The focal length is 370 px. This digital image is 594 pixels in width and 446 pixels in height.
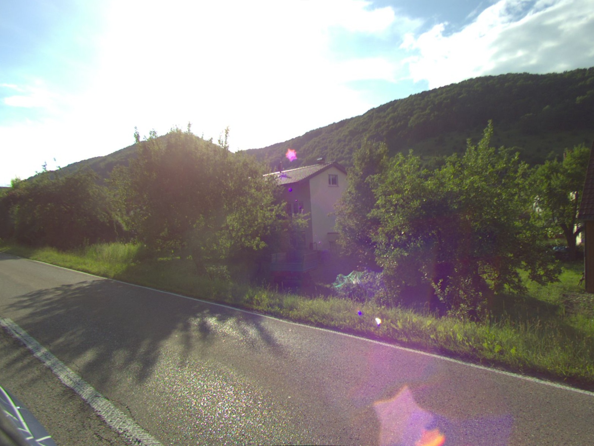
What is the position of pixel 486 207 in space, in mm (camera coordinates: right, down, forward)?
(3683, -296, 7075)

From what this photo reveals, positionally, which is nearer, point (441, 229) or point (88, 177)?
point (441, 229)

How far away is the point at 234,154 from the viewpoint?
16.4m

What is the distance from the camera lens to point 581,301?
16645 millimetres

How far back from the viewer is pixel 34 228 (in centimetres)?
2838

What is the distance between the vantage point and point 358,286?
14.9m

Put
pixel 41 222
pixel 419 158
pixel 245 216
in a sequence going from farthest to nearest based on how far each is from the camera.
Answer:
pixel 41 222, pixel 245 216, pixel 419 158

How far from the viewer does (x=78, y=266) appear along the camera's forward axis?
14374 millimetres

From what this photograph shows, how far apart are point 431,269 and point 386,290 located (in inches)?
302

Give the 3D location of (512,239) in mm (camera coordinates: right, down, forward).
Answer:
(4254, 315, 7185)

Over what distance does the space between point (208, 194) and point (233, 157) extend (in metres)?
3.25

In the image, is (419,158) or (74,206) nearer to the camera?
(419,158)

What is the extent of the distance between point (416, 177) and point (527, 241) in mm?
3008

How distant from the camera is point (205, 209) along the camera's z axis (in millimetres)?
14808

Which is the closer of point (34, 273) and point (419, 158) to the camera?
point (419, 158)

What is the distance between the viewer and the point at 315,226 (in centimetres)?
3358

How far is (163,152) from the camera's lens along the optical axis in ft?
46.8

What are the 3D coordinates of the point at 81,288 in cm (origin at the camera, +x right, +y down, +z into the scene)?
(-527, 157, 923)

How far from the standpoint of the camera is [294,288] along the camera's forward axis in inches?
724

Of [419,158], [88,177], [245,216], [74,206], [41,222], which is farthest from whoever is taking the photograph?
[74,206]

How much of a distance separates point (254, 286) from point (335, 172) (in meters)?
20.2

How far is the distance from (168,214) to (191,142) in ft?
10.6

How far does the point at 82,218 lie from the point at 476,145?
3102 centimetres
